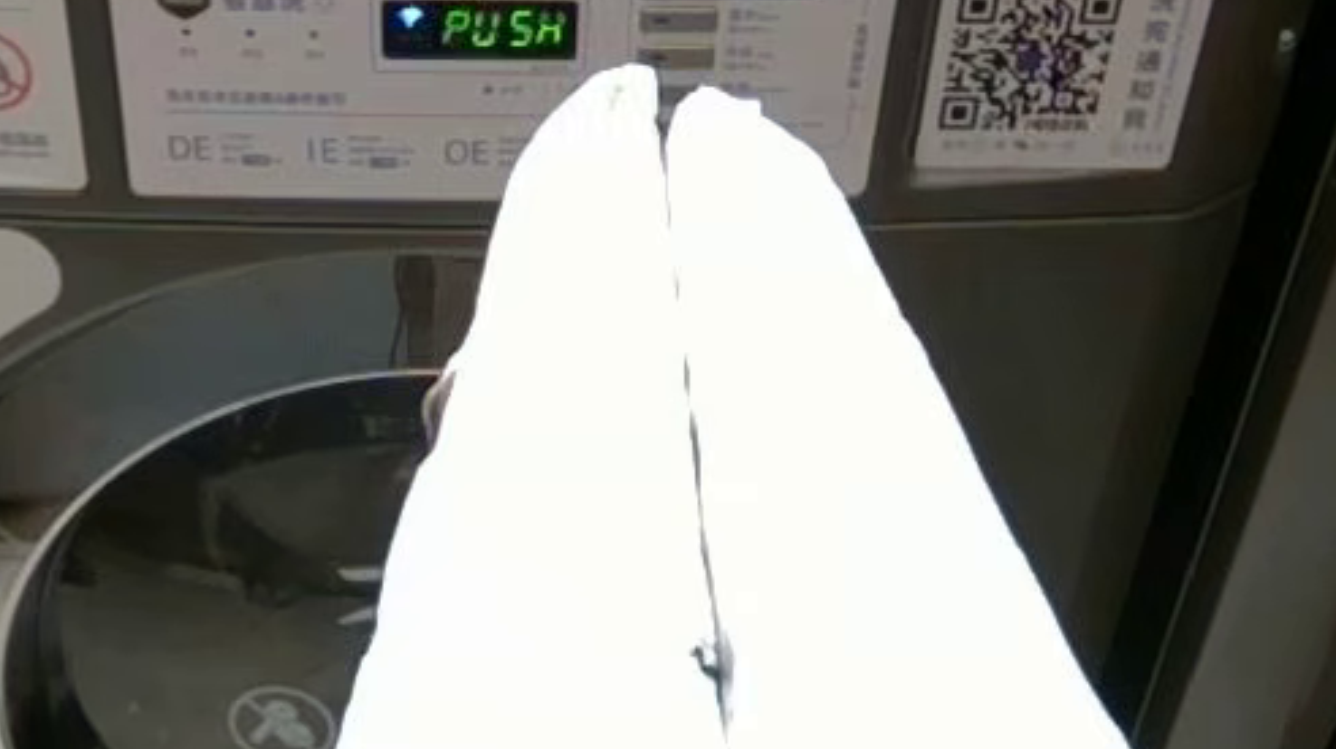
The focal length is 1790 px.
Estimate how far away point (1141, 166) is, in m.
0.696
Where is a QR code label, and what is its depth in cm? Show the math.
Position in the image: (1057, 36)
Endpoints: (931, 67), (1189, 73)
Apparent size = √((1189 - 931)² + (73 - 67)²) = 258 px
Real size ≈ 10.0 cm
Depth = focal length × real size / apparent size = 1790 × 10.0 / 258 = 69.4 cm
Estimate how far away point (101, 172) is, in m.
0.675
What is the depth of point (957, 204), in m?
0.700
